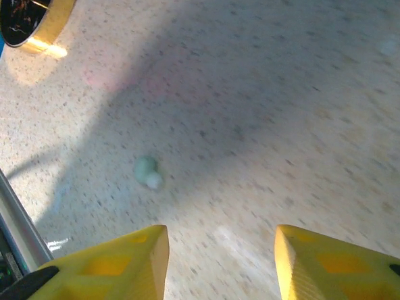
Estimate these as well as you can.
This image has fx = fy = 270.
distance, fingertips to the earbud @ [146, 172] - 114 millimeters.
